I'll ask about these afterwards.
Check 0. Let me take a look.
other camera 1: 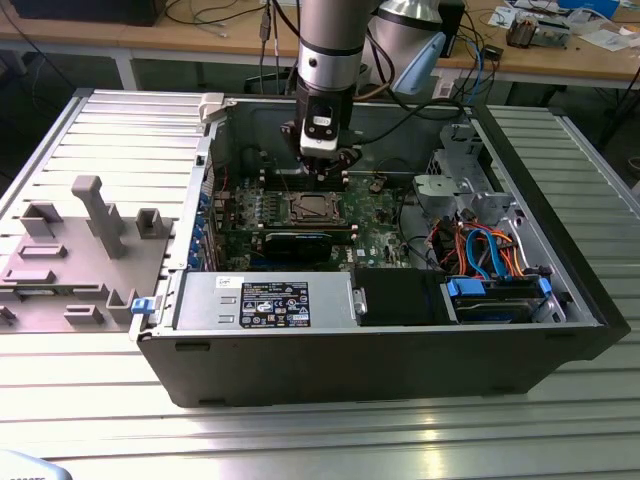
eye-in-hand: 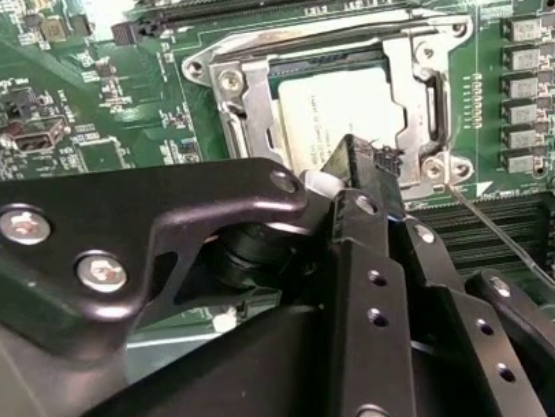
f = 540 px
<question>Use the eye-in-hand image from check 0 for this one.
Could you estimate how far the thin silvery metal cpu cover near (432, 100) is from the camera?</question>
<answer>7.6 in.</answer>
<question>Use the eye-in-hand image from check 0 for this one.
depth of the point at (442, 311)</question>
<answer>3.8 in.</answer>
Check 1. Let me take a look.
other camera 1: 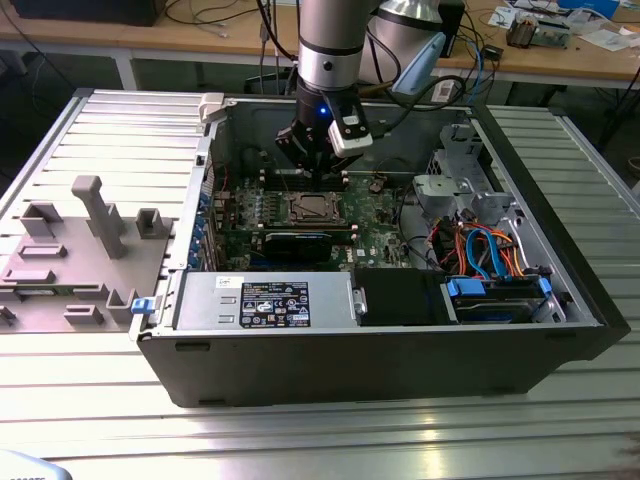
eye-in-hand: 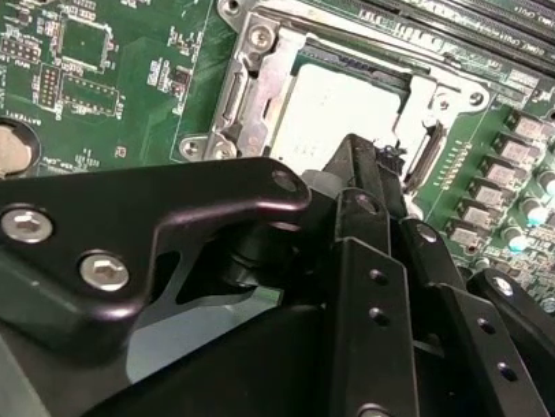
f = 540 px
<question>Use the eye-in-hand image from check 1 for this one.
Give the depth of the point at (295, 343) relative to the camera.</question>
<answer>3.2 in.</answer>
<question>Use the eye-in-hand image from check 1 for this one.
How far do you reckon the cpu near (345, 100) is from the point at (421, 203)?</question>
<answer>2.3 in.</answer>
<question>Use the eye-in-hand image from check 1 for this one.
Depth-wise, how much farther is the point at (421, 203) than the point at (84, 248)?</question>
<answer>5.7 in.</answer>
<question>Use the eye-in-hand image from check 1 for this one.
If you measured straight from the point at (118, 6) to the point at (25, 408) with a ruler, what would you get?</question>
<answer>6.0 in.</answer>
